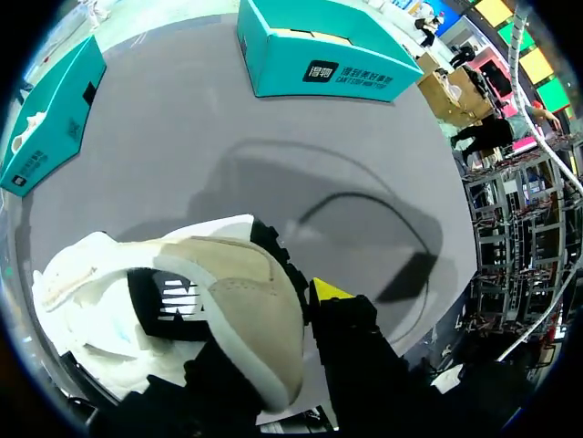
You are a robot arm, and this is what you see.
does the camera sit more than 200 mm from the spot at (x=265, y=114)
yes
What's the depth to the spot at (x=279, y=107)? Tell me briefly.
Looks like 321 mm.
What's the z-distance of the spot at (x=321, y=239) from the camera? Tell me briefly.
297 mm.
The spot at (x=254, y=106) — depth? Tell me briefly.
I'd say 307 mm.
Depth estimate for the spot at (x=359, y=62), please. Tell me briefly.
Roughly 261 mm from the viewpoint.
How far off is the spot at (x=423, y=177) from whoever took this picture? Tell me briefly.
405 mm from the camera.
